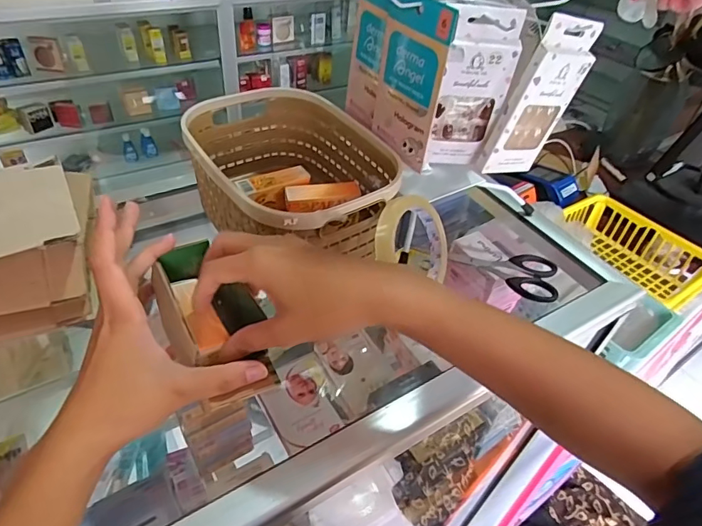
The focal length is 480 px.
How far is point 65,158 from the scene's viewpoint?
65.64 inches

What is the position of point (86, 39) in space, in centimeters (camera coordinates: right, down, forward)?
(-84.7, -71.7, 153.5)

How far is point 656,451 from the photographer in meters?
0.28

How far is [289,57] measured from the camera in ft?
6.21

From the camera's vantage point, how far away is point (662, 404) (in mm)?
297

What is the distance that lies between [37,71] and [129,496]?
61.18 inches

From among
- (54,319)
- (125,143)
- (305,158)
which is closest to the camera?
(54,319)

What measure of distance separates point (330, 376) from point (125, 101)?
1.49 meters

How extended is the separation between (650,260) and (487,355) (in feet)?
2.51

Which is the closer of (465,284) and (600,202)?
(465,284)

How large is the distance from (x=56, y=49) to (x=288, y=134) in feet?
4.45

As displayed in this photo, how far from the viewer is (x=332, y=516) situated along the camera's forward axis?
3.924 ft

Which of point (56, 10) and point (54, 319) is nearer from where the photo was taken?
point (54, 319)

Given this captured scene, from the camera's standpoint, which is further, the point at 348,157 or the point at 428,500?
the point at 428,500

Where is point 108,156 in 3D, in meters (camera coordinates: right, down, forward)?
(-0.879, -0.386, 1.741)

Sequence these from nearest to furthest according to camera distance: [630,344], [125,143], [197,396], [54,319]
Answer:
1. [197,396]
2. [54,319]
3. [630,344]
4. [125,143]

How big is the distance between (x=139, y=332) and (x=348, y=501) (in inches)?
43.34

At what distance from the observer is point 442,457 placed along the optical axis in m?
1.34

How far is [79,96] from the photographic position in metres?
1.58

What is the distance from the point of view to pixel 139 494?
423mm

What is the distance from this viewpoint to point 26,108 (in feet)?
5.06

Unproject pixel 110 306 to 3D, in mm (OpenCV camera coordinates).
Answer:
(-149, 27, 297)

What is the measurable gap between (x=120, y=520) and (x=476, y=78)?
1.576 ft
